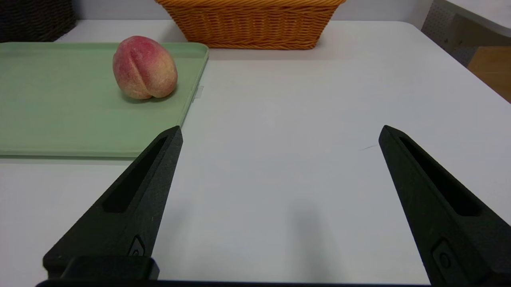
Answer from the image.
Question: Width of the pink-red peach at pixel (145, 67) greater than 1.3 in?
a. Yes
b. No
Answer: a. Yes

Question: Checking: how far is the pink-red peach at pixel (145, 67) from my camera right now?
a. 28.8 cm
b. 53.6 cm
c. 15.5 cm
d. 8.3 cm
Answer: a. 28.8 cm

